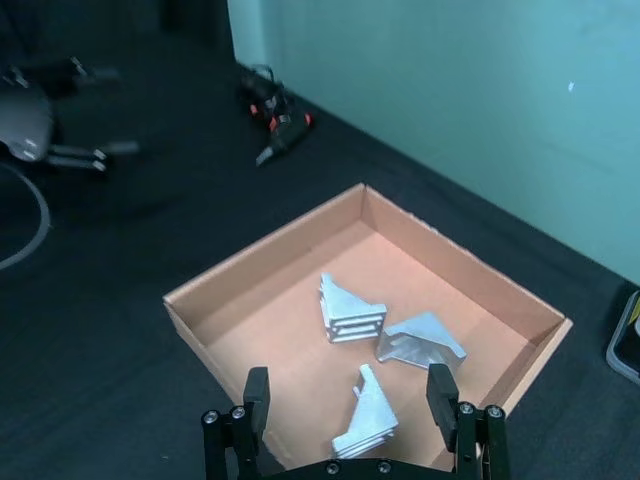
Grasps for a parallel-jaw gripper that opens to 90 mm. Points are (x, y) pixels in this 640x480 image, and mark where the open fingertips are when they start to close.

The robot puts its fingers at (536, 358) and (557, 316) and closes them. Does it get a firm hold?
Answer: No

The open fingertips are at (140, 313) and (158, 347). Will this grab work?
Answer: No

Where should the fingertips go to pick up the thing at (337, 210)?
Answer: [[480, 386], [520, 427]]

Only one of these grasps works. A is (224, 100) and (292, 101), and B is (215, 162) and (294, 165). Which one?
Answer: A

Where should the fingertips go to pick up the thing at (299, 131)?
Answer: [[244, 114], [313, 111]]

